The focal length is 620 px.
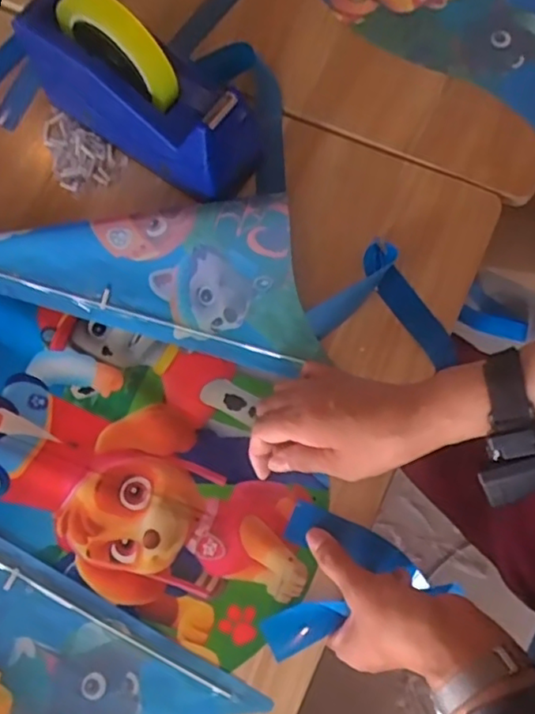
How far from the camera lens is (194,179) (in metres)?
0.548

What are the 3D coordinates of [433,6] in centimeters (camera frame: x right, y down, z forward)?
(16.6, -34.8, 63.7)

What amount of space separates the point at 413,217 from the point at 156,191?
0.781 feet

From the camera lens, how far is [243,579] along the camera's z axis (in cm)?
47.6

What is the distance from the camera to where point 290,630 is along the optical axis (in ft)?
1.499

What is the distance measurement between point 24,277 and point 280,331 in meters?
0.227

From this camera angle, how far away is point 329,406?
0.436m

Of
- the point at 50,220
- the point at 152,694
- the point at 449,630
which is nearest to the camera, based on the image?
the point at 449,630

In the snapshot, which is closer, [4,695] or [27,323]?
[4,695]

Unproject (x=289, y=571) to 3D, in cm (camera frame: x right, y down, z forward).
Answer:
(1.7, 16.7, 47.5)

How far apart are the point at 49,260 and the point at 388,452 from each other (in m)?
0.334

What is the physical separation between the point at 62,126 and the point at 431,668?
55.9cm

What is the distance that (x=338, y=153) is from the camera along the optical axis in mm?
588

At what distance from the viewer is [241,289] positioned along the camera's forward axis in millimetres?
536

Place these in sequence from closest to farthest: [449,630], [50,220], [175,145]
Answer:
[449,630], [175,145], [50,220]

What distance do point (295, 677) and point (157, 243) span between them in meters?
0.364

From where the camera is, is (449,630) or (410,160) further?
(410,160)

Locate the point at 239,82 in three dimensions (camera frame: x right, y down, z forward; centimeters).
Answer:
(-2.6, -26.1, 60.9)

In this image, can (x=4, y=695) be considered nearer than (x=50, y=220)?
Yes

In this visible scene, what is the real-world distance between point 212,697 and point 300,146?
47.9cm

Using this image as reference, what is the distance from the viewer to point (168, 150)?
531 millimetres

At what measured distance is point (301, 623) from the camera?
0.456m

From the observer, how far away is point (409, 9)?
24.89 inches
